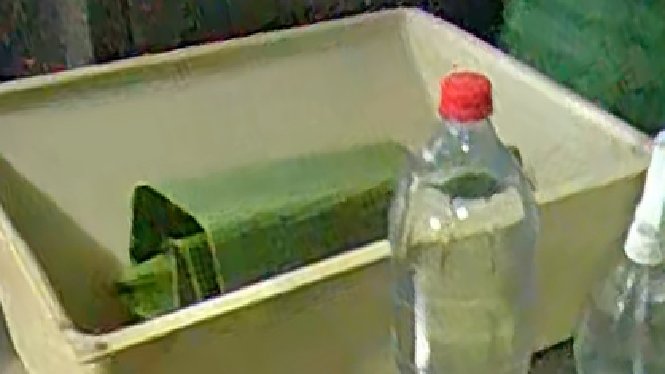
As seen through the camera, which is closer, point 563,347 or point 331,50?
point 563,347

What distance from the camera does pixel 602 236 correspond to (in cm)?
79.7

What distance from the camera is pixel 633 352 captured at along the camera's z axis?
2.630 ft

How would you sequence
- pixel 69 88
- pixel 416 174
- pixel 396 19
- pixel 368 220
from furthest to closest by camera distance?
1. pixel 396 19
2. pixel 69 88
3. pixel 368 220
4. pixel 416 174

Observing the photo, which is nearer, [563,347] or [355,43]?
[563,347]

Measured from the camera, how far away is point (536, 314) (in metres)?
0.803

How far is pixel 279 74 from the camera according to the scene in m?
1.008

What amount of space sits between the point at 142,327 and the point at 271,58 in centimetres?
41.0

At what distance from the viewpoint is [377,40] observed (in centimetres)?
106.3

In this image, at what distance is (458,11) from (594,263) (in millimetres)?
347

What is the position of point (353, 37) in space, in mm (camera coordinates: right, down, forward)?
(21, -146, 1074)

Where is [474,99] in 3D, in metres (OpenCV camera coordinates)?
(0.079, -0.049, 0.613)

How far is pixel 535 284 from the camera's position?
79.7 cm

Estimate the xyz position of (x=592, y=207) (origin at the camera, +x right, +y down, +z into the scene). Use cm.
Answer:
(18.9, 1.5, 79.6)

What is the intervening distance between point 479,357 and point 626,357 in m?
0.108

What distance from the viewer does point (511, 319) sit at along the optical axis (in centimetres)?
79.8

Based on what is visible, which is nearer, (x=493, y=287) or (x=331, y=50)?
(x=493, y=287)

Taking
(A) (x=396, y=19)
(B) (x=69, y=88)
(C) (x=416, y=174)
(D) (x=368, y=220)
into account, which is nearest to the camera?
(C) (x=416, y=174)

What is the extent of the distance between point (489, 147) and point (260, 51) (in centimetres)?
42.6

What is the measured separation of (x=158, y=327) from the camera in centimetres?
64.9

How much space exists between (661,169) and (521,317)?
0.148m

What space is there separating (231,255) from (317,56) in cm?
27.2

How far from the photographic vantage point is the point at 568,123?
1.081m
